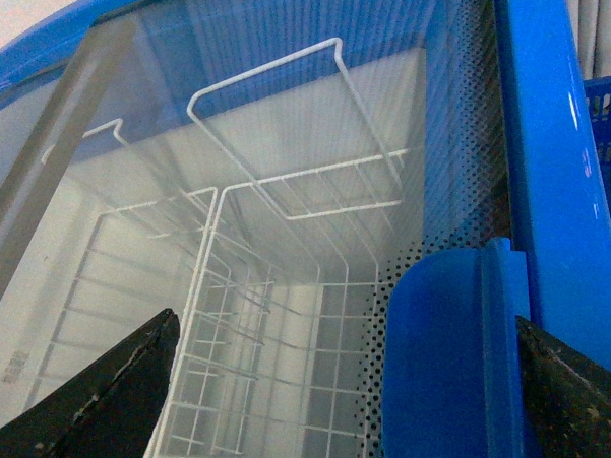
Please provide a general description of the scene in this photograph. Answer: The photograph shows a close view of a white wire rack surrounded by blue and pale surfaces. A blue object with a rounded corner stands towards the right, beside one of the dark gripper fingers. The other dark finger is visible at the lower left.
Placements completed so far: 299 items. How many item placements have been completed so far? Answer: A total of 299 items have been placed so far.
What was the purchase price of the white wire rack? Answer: The photograph cannot show its price.
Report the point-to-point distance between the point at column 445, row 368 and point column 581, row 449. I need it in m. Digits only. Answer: 0.036
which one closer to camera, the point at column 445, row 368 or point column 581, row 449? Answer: point column 581, row 449
